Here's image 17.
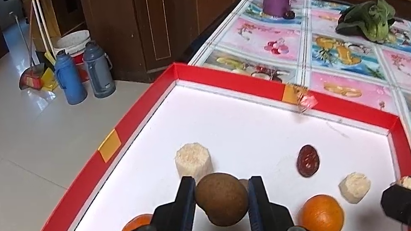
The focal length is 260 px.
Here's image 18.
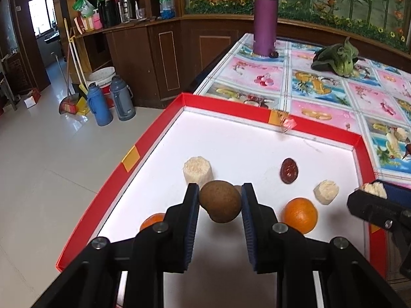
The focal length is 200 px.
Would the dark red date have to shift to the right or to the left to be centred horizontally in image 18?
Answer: left
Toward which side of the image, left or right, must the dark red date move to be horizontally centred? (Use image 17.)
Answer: left
